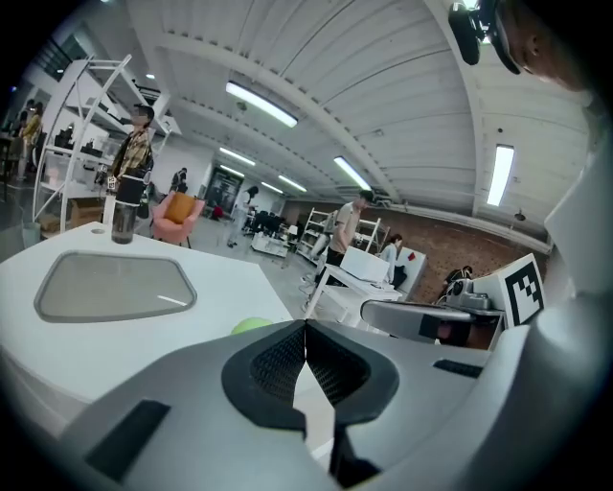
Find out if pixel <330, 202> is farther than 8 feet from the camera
Yes

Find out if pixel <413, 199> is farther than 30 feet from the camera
No

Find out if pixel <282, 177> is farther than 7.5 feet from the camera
Yes

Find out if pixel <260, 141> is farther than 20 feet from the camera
No

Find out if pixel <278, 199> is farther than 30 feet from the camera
No

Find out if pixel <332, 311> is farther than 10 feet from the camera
No

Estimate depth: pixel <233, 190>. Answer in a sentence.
From where the picture was taken, pixel <233, 190> is about 17.0 feet away.

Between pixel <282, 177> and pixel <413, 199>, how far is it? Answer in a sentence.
The segment joining pixel <413, 199> and pixel <282, 177> has a length of 14.2 feet.

